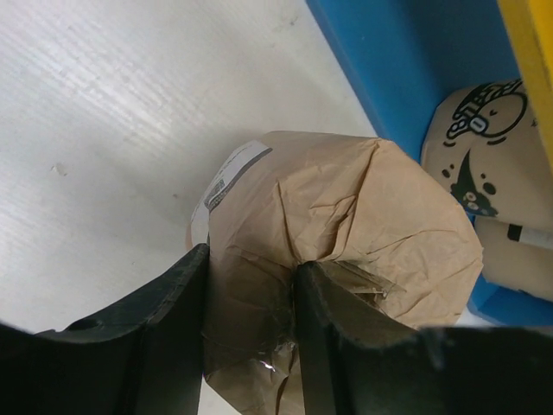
**Question:** From this vantage point, how far off is the spot at pixel (376, 41)? In millimeters, please. Format: JSON
**Answer:** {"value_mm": 281}

**Question:** Estimate how far from the lens the spot at pixel (549, 245) is. In millimeters, please. Format: JSON
**Answer:** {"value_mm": 291}

**Question:** More than 50 mm between the camera and the spot at pixel (162, 277)? Format: JSON
**Answer:** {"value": true}

**Question:** Which is nearer in depth, the spot at pixel (301, 309) or the spot at pixel (174, 216)? Format: JSON
**Answer:** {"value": "spot at pixel (301, 309)"}

**Question:** Guess how far the spot at pixel (327, 108) is from the lens. In millimeters, please. Format: JSON
**Answer:** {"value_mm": 287}

**Question:** how far away is the spot at pixel (295, 105) from the camera in this shot
In millimeters, please. Format: JSON
**Answer:** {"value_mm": 276}

**Question:** If you stretched a string from the spot at pixel (549, 245) straight to the spot at pixel (376, 41), how long would it be? In millimeters, please. Format: JSON
**Answer:** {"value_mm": 205}

**Question:** Tell me how far it is between the spot at pixel (295, 105) and the spot at pixel (327, 108). In millimeters, please. Format: JSON
**Answer:** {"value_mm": 27}

